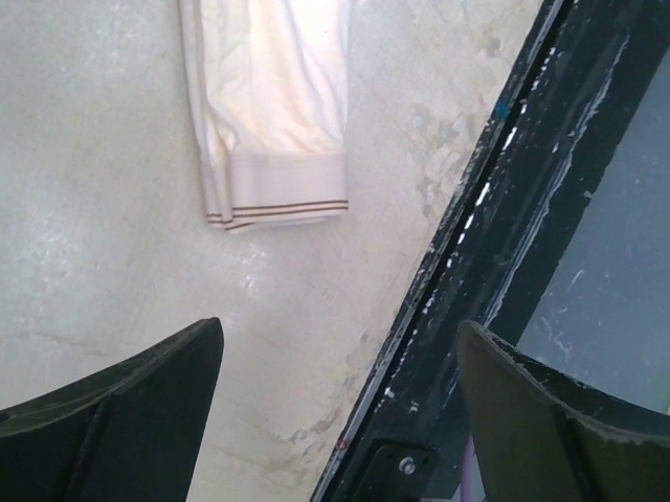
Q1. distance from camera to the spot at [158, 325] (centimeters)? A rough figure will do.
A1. It's 27 centimeters away.

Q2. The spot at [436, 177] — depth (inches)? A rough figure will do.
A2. It's roughly 12 inches from the lens.

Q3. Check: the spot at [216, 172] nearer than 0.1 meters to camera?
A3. nope

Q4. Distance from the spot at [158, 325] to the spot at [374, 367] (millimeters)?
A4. That's roughly 158 millimeters.

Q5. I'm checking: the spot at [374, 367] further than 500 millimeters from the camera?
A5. nope

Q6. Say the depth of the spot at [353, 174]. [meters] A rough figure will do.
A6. Somewhere near 0.29 meters.

